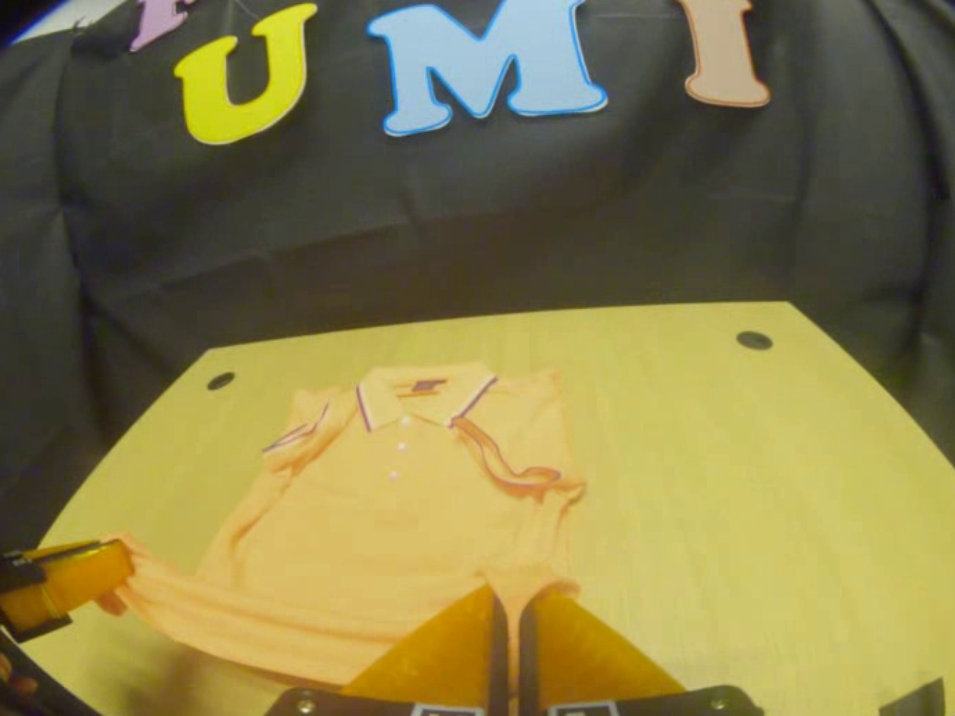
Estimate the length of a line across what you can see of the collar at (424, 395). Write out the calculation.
True span ≈ 15.6 cm
Endpoints: (358, 400), (483, 392)
Apparent span = sqrt((483 - 358)^2 + (400 - 392)^2) = 125 px
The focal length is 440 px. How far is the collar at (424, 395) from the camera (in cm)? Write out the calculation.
Distance = focal length * true span / apparent span = 440 * 15.6 / 125 = 54.9 cm
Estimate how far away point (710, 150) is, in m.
0.530
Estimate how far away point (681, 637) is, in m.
0.250
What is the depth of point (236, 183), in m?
0.609
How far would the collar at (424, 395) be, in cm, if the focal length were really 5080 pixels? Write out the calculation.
Distance = focal length * true span / apparent span = 5080 * 15.6 / 125 = 634.0 cm
